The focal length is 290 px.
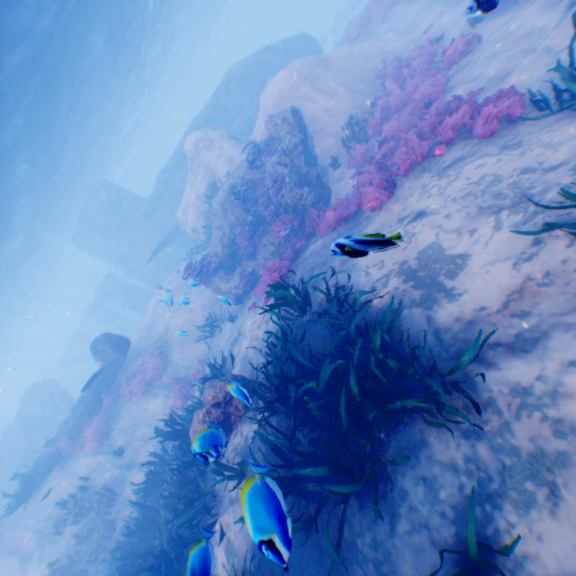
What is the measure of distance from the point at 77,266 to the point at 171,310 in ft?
209

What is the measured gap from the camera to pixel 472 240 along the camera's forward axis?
5379 millimetres

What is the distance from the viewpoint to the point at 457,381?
436 cm

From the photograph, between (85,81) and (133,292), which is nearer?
(85,81)

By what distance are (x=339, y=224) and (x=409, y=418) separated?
6160 mm

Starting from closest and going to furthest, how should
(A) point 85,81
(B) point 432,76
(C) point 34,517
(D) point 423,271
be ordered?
(D) point 423,271, (B) point 432,76, (C) point 34,517, (A) point 85,81

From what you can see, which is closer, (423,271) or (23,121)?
(423,271)

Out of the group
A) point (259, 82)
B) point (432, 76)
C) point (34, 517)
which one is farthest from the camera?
point (259, 82)

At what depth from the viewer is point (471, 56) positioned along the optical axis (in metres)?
9.53

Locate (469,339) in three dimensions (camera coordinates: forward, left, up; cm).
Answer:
(455, -287, -82)

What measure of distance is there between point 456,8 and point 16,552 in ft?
91.4

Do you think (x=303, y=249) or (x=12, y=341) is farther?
(x=12, y=341)

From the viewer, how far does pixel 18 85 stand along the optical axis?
13.3 m

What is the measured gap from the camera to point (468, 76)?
905 cm

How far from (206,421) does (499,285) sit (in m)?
6.51

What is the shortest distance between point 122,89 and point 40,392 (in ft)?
90.4

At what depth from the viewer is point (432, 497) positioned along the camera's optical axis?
3889mm

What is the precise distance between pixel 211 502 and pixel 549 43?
14.0 meters

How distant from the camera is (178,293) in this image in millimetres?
17500

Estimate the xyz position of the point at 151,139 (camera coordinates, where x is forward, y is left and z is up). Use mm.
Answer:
(54219, 25669, 27872)

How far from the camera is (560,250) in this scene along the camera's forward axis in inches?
167

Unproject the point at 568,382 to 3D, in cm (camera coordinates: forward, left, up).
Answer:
(350, -341, -114)

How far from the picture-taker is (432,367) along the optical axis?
14.4 ft
